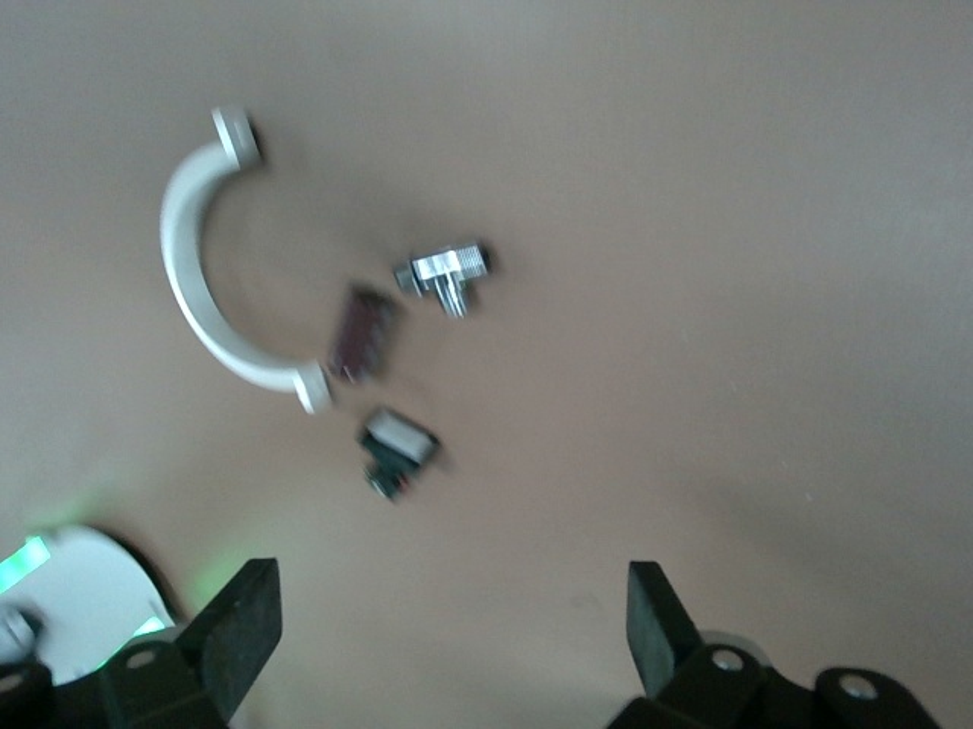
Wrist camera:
Input: sideways and vertical correction to aim the gripper at the silver fitting at column 444, row 274? In centimetres, please. Use a full sentence.
Output: The gripper is lined up with the silver fitting at column 444, row 274 once it moves 1.8 cm left and 10.3 cm up.
Input: Work out how far the silver fitting at column 444, row 274 is from the camera's viewpoint. In centimetres, please. Use a full sentence.
Output: By my estimate, the silver fitting at column 444, row 274 is 35.6 cm from the camera.
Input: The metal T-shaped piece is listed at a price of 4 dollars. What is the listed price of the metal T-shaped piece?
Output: 4 dollars
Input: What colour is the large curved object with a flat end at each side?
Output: White
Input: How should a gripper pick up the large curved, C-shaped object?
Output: It should grasp the object across the narrow middle of its arc and lift it steadily.
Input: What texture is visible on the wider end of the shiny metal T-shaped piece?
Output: The wider end has fine parallel ridges resembling a screw thread.
Input: I need to line up with the small black switch at column 399, row 448. How far sideways? In centimetres, please. Use a full sentence.
Output: For the fingers to line up with the small black switch at column 399, row 448, the hand should shift 5.3 cm left.
Input: relative position of the brown block at column 362, row 331 wrt fingertips in gripper coords
In centimetres, please. Use a full sentence.
Output: In the end effector's own frame, reaching the brown block at column 362, row 331 takes a move of 7.4 cm left, 6.8 cm up and 22.6 cm forward.
